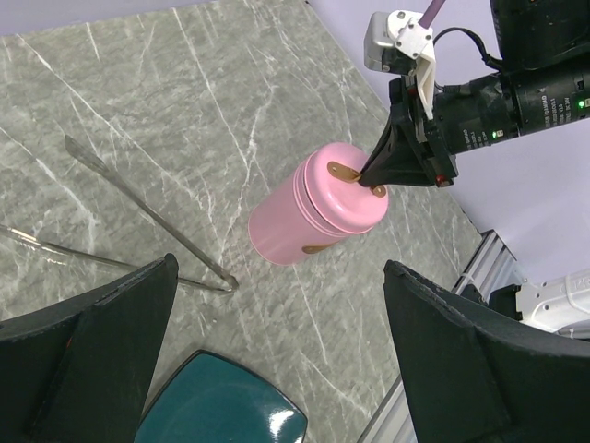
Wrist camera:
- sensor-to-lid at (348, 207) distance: 0.387 metres
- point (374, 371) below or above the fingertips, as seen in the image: Below
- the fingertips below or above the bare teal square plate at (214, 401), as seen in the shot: Above
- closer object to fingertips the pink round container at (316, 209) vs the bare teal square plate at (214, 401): The pink round container
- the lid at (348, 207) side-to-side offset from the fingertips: Right by 0.062 metres
